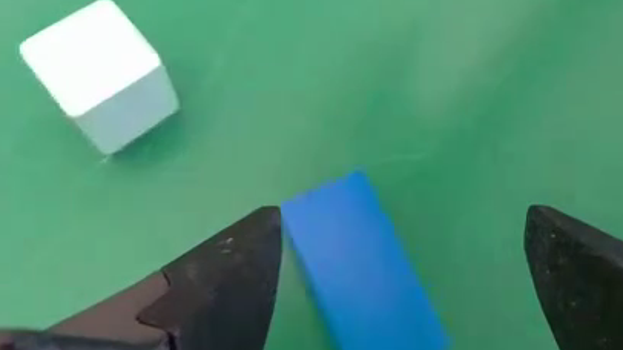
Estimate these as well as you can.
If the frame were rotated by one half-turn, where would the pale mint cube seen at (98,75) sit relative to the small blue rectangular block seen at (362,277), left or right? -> right
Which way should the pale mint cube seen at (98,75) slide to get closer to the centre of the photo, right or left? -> right
